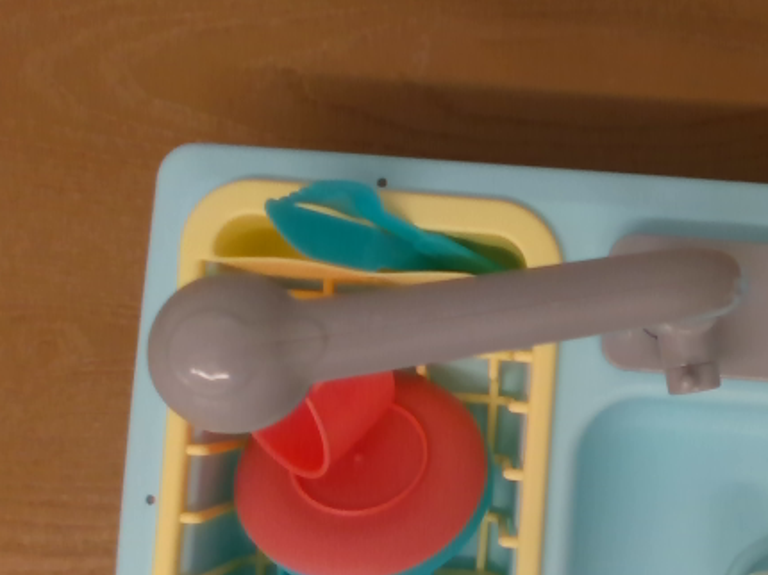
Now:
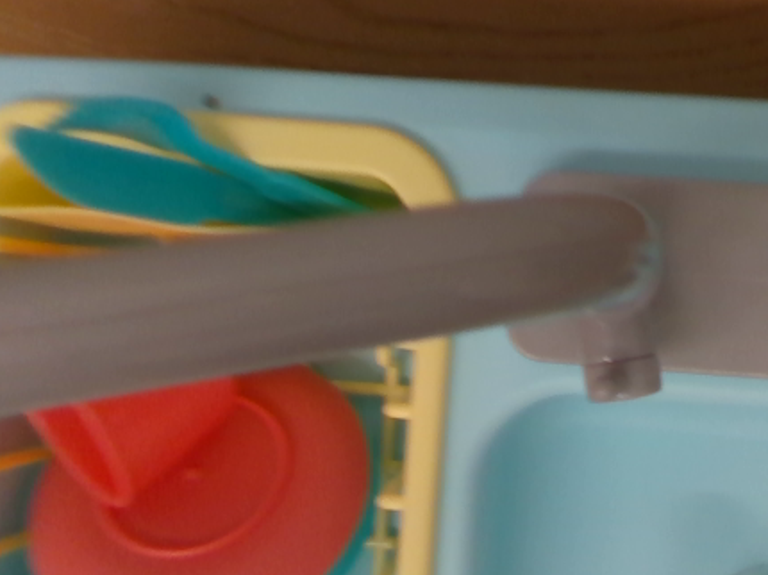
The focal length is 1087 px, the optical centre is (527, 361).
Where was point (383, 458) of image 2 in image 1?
[490, 451]
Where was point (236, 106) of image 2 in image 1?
[399, 185]
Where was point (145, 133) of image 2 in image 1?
[347, 206]
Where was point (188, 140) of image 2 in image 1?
[375, 210]
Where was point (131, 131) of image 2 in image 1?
[339, 205]
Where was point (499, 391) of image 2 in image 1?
[592, 394]
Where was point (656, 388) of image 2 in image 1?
[717, 385]
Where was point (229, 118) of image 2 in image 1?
[394, 194]
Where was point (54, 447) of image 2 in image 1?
[258, 435]
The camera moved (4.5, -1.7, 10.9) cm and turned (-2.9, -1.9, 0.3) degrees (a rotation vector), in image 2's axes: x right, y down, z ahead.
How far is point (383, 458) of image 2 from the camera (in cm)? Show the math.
In image 1: (490, 451)
Lens distortion: small
Corrected for the turn = (490, 451) rotated by (2.9, 1.9, -0.3) degrees = (526, 396)
Shift in x = 526 − 383 = 143 px
Pixels from centre = 526 − 527 = -1 px
Depth = (focal length × move right − pixels from centre × move ahead) ÷ shift = (1087 × 4.5 − (-1) × 10.9) ÷ 143 = (4891.5 − (-10.9)) ÷ 143 = 4902.4 ÷ 143 = 34.3 cm
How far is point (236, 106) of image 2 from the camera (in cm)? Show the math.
In image 1: (399, 185)
Lens distortion: small
Corrected for the turn = (399, 185) rotated by (2.9, 1.9, -0.3) degrees = (433, 129)
Shift in x = 433 − 236 = 197 px
Pixels from centre = 433 − 527 = -94 px
Depth = (focal length × move right − pixels from centre × move ahead) ÷ shift = (1087 × 4.5 − (-94) × 10.9) ÷ 197 = (4891.5 − (-1024.6)) ÷ 197 = 5916.1 ÷ 197 = 30.0 cm
